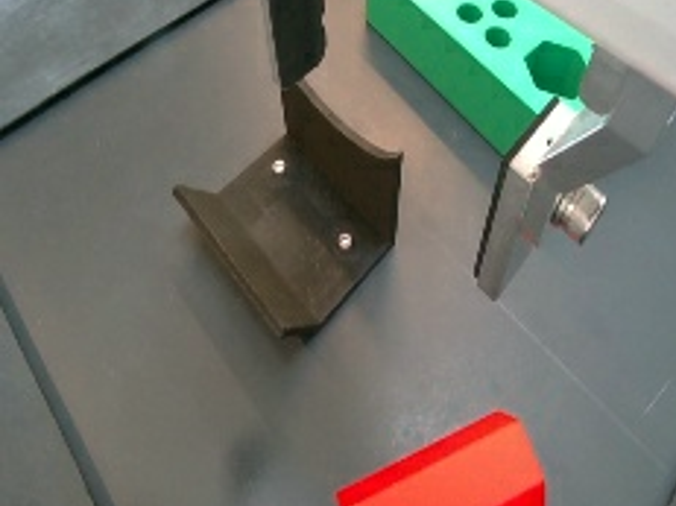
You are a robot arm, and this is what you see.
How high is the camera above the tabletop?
28.3 centimeters
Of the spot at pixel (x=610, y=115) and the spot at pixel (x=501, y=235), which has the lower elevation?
the spot at pixel (x=501, y=235)
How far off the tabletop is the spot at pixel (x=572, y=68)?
3.8 centimeters
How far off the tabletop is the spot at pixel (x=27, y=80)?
2.0 centimeters
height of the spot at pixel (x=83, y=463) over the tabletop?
0.0 centimeters
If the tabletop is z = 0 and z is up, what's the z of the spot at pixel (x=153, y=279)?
0.0 centimeters
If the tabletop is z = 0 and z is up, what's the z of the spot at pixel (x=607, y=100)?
22.0 centimeters
